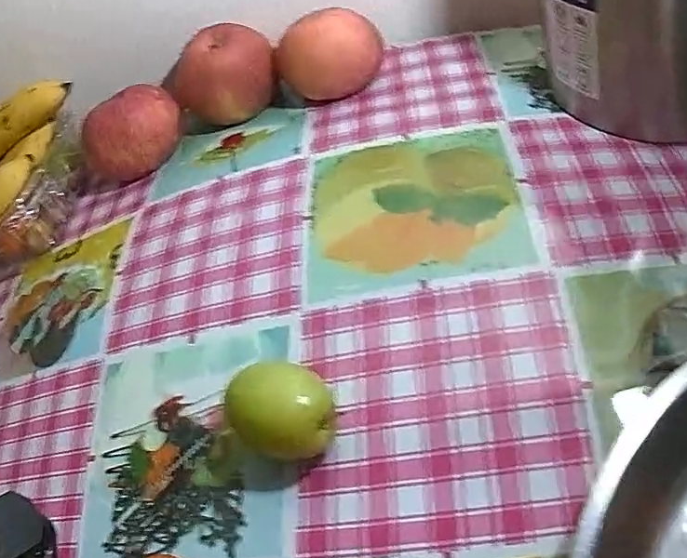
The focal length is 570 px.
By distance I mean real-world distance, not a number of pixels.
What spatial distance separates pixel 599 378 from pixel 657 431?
0.05 metres

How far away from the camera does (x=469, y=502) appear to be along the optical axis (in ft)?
0.65

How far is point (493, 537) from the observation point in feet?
0.61

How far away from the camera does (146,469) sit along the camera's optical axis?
9.95 inches

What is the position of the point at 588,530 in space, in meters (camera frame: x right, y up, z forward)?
(0.076, -0.074, 0.151)

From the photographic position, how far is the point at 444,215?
0.29 m

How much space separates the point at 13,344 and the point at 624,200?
380 mm

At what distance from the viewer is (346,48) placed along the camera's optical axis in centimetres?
36.0

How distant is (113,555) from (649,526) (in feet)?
0.76

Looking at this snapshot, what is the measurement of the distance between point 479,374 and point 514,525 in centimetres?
6.6

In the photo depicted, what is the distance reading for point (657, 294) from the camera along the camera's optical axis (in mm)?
229

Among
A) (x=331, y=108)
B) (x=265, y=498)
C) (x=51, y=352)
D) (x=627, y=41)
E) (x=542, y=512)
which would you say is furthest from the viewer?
(x=331, y=108)

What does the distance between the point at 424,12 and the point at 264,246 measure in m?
0.23

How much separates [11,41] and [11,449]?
33.6 centimetres

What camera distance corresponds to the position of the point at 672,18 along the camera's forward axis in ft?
0.77

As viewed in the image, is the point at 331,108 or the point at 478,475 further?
the point at 331,108

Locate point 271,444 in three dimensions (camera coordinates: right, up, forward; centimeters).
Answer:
(-2.8, -6.3, 21.2)

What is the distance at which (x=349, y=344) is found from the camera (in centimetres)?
26.0

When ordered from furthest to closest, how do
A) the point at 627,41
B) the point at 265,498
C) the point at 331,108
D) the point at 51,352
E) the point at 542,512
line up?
the point at 331,108, the point at 51,352, the point at 627,41, the point at 265,498, the point at 542,512

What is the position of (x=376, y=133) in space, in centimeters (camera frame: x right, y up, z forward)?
(1.9, 9.3, 35.1)

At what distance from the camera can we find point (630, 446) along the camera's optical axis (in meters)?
0.16

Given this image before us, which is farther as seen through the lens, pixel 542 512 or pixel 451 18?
pixel 451 18

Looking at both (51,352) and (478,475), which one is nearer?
(478,475)
